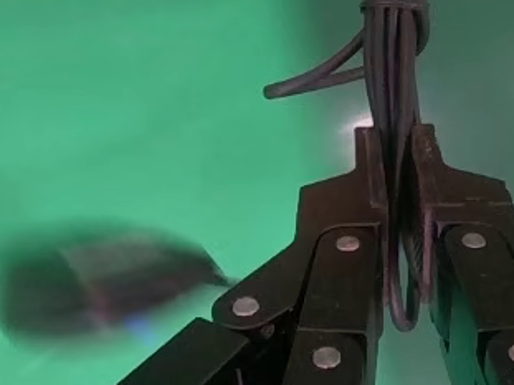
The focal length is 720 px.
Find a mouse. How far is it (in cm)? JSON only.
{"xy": [91, 281], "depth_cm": 38.8}
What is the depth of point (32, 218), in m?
0.372
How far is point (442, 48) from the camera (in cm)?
52.7
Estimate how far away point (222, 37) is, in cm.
43.8
